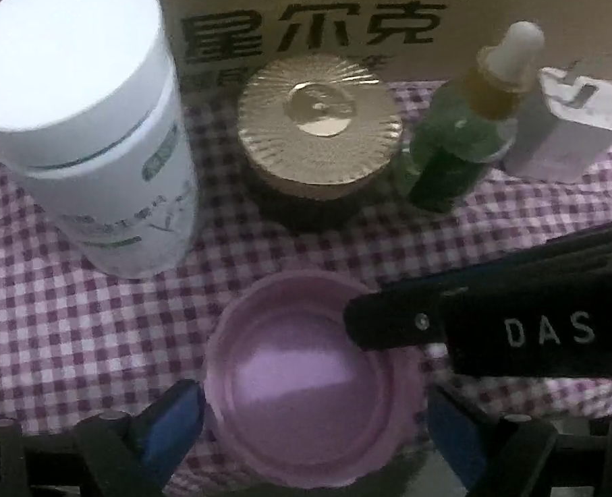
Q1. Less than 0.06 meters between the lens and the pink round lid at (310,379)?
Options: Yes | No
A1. No

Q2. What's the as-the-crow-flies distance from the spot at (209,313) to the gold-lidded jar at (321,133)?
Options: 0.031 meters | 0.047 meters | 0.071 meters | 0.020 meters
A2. 0.071 meters

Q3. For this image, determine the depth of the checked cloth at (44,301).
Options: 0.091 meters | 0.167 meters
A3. 0.167 meters

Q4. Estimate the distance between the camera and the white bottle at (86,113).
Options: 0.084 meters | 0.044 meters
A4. 0.084 meters

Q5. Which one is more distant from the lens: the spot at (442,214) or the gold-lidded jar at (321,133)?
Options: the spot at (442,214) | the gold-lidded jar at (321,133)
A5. the spot at (442,214)

